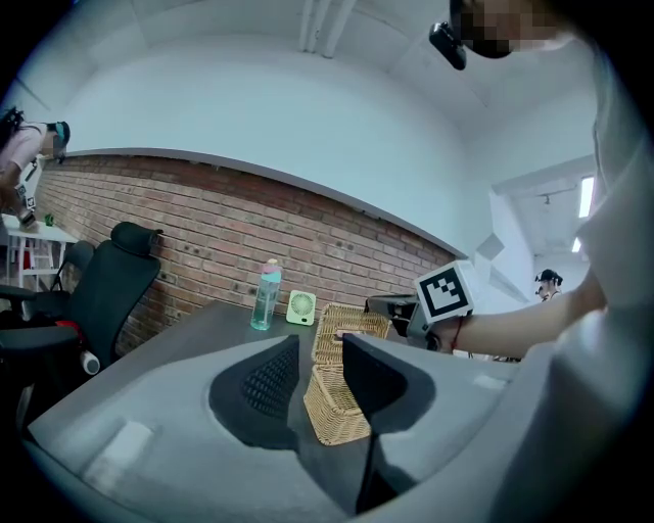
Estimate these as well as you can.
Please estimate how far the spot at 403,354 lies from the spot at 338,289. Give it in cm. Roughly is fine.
around 80 centimetres
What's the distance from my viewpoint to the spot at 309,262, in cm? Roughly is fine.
around 82 centimetres
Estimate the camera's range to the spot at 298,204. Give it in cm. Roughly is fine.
around 81 centimetres
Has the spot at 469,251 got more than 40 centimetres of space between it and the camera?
yes
